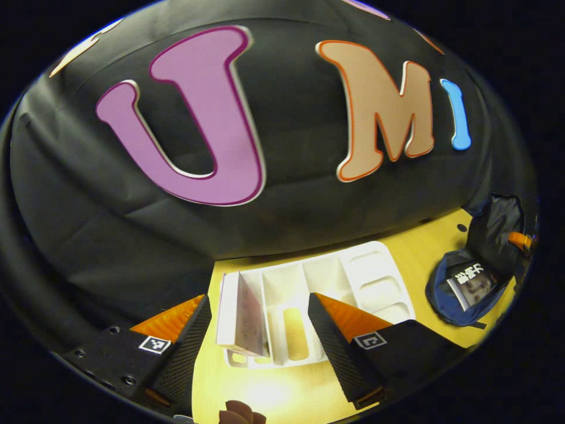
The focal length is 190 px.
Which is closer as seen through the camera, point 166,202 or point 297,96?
point 297,96

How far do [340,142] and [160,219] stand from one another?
433mm

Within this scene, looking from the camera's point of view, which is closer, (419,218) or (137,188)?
(137,188)

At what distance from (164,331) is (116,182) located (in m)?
0.396

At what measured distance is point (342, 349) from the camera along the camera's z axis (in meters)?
0.066

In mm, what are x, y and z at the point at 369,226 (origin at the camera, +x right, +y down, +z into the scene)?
(258, 46, 510)

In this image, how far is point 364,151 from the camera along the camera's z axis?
31.9 cm

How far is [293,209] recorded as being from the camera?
0.419m

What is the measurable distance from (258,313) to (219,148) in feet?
1.231

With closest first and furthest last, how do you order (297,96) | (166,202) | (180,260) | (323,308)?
(323,308) → (297,96) → (166,202) → (180,260)

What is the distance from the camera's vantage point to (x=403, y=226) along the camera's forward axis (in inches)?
21.64

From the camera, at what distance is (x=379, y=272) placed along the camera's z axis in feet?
1.110

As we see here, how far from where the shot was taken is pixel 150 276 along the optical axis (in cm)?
43.1

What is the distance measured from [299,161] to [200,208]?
0.779 feet

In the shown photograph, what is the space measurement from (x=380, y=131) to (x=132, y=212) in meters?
0.573

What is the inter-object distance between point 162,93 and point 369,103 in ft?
1.097

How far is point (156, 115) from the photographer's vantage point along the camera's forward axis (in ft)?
0.685

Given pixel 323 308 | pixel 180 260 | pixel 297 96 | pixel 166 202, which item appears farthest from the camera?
pixel 180 260

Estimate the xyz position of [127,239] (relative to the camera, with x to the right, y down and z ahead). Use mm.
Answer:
(-402, 83, 365)

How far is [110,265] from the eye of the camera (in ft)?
1.070

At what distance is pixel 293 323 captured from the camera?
0.394m

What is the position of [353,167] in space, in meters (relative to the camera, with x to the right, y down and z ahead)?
(0.141, -0.098, 0.343)

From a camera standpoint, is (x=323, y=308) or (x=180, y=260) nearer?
(x=323, y=308)
